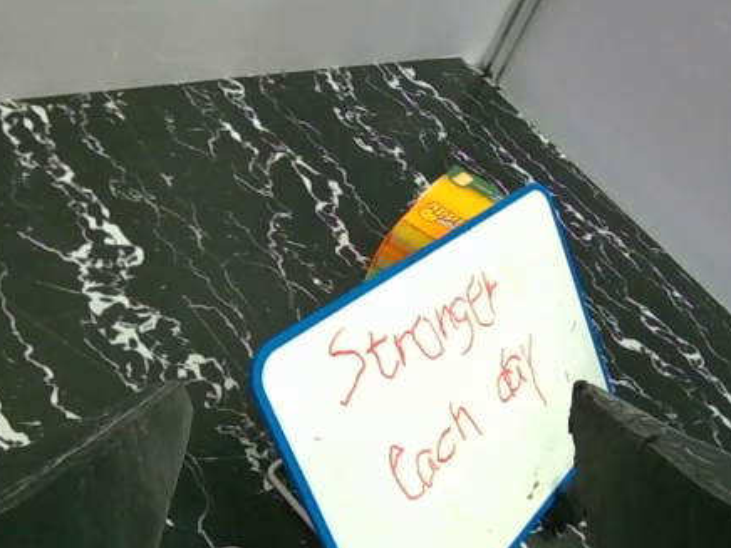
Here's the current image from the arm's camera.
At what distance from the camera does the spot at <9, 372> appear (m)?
0.424 m

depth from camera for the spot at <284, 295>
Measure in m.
0.542 m

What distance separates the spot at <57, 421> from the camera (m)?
0.412 m

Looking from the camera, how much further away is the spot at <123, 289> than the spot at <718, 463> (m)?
0.399 m

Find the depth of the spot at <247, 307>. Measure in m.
0.521 m

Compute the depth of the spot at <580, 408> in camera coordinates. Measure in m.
0.135 m

